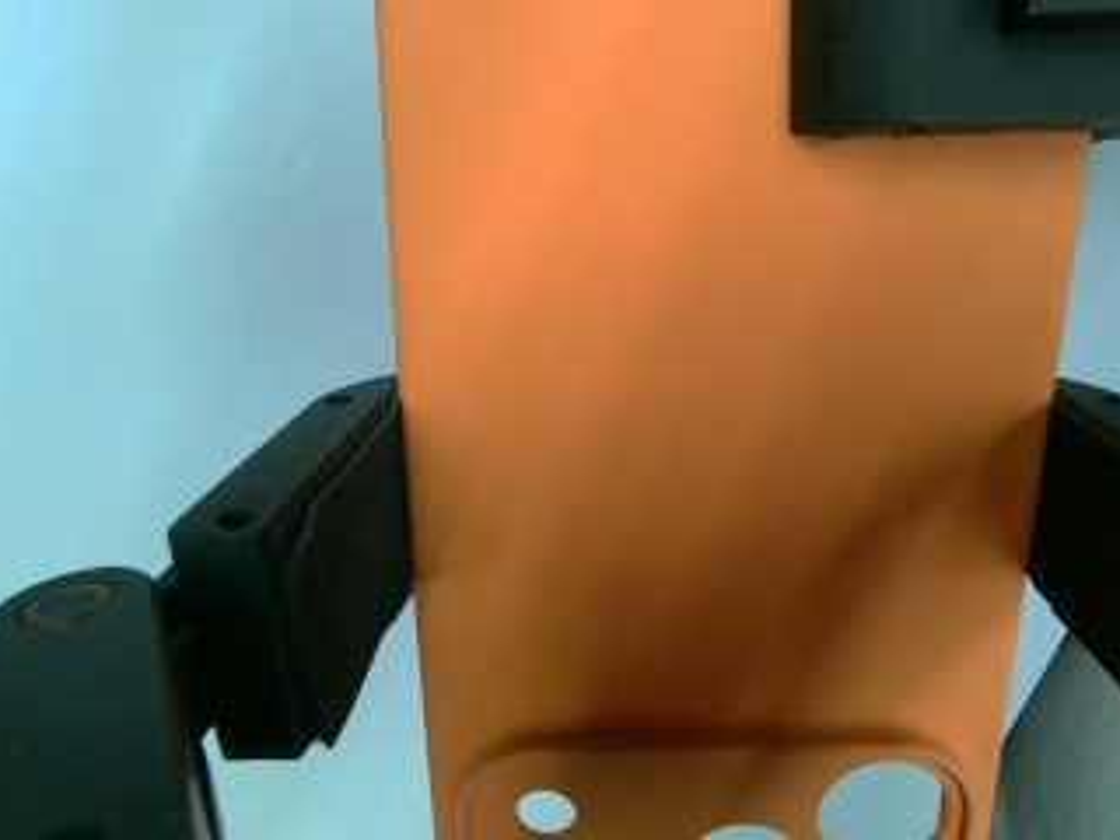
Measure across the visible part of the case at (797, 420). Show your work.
True span ≈ 6.9 cm
Opposite edges: (404, 420), (1044, 420)
Span in pixels = 1044 - 404 = 640 px
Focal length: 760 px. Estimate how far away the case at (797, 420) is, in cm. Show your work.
Depth = focal length * true span / span in pixels = 760 * 6.9 / 640 = 8.2 cm
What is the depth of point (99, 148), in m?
0.169
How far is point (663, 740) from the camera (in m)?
0.091
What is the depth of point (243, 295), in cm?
18.0
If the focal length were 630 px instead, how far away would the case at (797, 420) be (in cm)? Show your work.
Depth = focal length * true span / span in pixels = 630 * 6.9 / 640 = 6.8 cm
